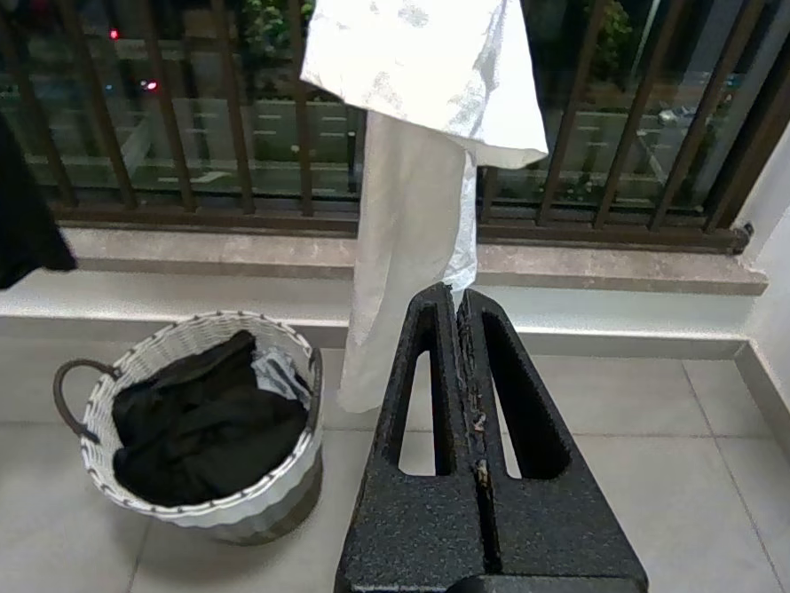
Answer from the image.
> Width across the laundry basket, please.
37.0 cm.
> If you stretched a string from the dark loop handle @ (x=106, y=369) straight to the laundry basket @ (x=248, y=509), how long would it be?
33.3 cm.
> The dark loop handle @ (x=106, y=369) — depth?
92.6 cm.
